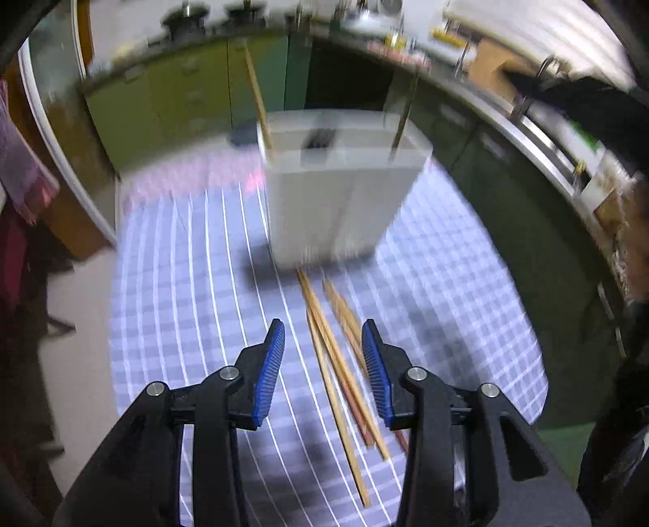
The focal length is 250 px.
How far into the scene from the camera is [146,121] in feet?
3.41

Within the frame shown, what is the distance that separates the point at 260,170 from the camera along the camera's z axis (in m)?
0.39

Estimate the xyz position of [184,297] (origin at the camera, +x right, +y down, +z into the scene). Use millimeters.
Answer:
(-166, 39, 269)

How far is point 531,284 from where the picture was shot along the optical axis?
0.65 metres

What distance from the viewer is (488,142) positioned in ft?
1.95

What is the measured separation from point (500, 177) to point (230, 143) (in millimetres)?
1630

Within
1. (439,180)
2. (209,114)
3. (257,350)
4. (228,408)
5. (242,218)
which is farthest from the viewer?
(209,114)

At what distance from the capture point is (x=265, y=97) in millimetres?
1429

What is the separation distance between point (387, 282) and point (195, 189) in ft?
1.07

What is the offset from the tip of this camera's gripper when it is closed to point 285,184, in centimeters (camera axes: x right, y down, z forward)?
(-2.8, -9.7, 5.4)

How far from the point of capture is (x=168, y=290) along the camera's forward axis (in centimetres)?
27.0

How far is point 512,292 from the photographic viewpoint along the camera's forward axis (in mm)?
337

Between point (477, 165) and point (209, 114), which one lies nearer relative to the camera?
point (477, 165)

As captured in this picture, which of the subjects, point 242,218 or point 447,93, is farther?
point 447,93

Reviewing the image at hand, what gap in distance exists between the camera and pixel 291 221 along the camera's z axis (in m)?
0.23

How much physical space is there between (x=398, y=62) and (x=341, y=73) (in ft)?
1.17

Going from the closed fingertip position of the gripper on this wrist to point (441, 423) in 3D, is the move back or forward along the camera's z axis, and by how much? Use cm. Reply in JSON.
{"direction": "back", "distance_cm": 7.7}

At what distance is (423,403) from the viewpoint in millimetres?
62

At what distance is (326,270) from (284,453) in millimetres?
223

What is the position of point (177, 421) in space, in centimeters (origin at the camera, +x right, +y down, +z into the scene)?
(-4.8, 5.2, 6.1)

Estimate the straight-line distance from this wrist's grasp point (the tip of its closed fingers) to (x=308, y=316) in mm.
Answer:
152

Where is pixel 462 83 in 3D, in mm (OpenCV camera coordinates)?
(636, -823, 765)

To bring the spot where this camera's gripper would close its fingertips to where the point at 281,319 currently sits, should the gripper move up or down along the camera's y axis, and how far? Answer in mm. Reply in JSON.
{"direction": "down", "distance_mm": 26}

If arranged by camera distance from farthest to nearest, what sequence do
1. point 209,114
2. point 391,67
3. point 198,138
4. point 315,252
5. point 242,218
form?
point 198,138 > point 209,114 > point 391,67 > point 242,218 > point 315,252

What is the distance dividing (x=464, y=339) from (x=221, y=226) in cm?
37.0

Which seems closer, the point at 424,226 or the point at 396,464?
the point at 396,464

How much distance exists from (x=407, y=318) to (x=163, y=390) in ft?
0.92
